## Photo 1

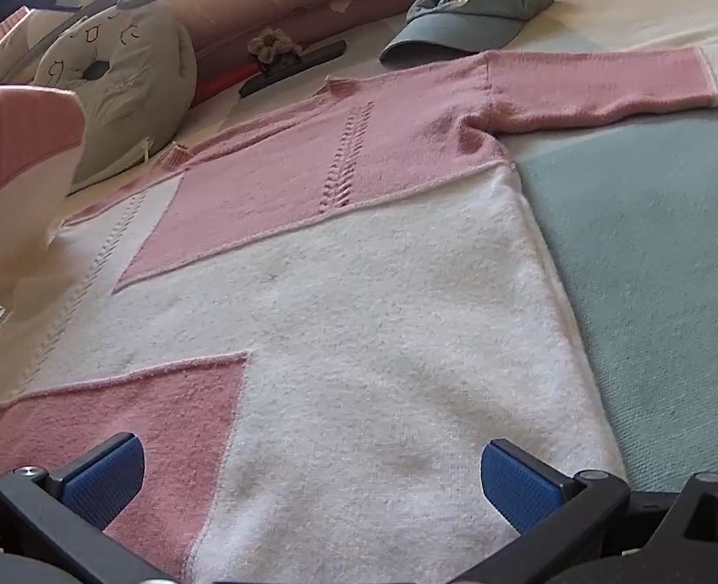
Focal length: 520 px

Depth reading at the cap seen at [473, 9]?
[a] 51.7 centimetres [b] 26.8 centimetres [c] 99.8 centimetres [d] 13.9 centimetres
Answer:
a
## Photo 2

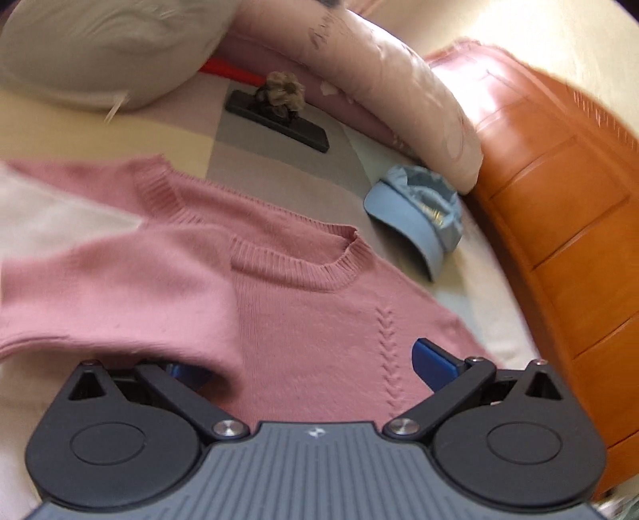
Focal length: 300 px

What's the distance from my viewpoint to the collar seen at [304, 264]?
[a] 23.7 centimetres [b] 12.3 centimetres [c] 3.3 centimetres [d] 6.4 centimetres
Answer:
a
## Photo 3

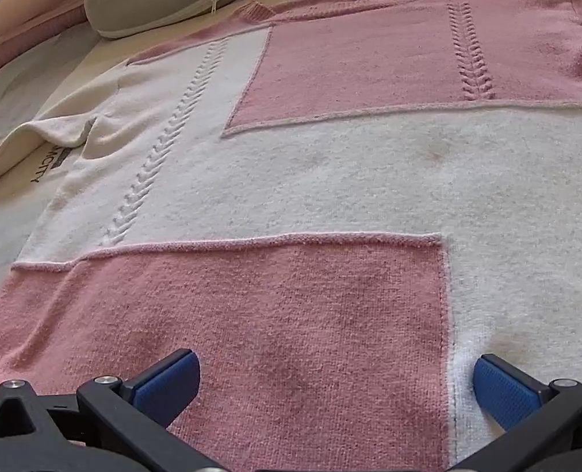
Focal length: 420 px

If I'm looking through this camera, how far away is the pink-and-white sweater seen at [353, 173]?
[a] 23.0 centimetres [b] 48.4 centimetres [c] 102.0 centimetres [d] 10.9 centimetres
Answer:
a
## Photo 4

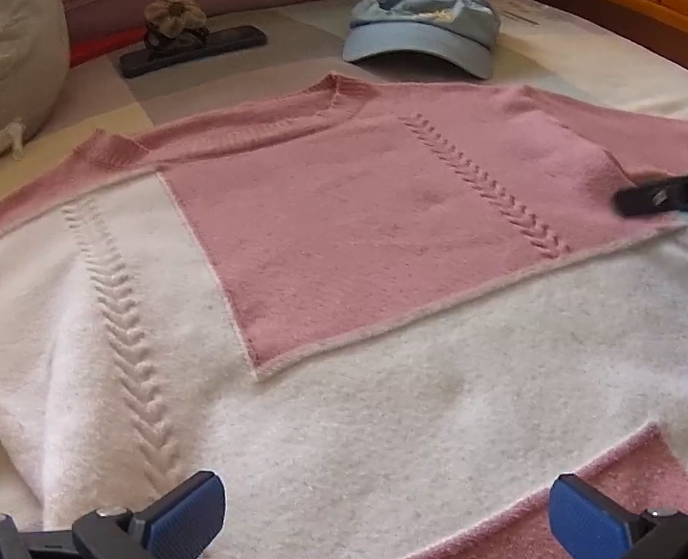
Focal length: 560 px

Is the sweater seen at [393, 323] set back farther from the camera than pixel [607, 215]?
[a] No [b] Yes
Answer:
a
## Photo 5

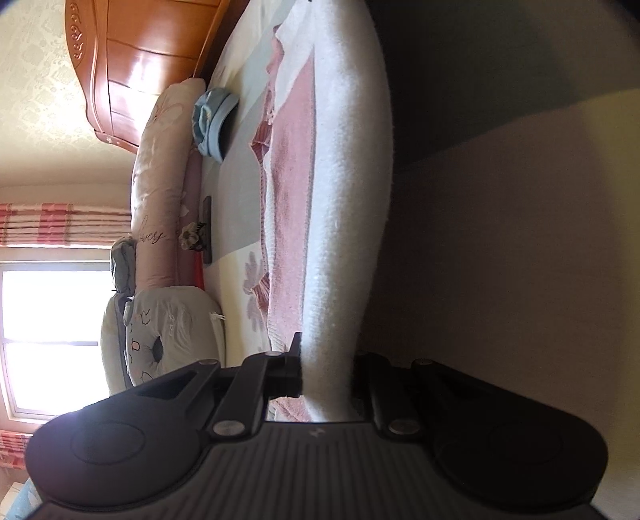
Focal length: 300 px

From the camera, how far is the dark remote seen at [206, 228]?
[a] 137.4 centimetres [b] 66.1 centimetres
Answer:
b
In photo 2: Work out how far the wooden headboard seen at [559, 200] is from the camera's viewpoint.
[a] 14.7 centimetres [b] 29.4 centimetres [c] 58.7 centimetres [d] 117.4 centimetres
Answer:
c
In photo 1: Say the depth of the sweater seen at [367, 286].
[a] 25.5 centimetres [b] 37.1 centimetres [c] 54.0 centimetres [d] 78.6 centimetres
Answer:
a
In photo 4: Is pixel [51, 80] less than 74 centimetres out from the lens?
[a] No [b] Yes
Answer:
b
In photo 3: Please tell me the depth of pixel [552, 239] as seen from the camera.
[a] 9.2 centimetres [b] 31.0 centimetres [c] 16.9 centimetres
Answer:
c
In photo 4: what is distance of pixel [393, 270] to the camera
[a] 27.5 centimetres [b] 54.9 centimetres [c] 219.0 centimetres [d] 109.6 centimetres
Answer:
a
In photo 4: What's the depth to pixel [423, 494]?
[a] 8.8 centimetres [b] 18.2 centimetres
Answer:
b
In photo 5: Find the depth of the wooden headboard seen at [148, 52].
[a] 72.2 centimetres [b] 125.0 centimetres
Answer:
a
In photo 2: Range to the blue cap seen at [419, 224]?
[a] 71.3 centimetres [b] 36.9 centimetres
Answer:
b
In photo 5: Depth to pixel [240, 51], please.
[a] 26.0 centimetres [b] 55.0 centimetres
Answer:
b
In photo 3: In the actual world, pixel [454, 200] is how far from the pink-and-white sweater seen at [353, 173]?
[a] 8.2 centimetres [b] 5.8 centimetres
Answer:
b
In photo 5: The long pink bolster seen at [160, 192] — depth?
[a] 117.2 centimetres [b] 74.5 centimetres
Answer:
b
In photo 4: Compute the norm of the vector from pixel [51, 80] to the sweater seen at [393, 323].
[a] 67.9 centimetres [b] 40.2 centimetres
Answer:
b
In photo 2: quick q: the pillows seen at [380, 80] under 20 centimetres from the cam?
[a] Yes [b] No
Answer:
b
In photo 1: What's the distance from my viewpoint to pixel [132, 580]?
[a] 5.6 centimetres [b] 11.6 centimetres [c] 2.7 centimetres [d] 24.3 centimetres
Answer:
a
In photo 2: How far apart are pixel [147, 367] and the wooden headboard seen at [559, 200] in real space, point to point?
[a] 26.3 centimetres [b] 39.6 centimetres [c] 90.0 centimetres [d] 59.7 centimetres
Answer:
c
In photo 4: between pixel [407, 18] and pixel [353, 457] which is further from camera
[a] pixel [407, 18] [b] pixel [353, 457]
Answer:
a
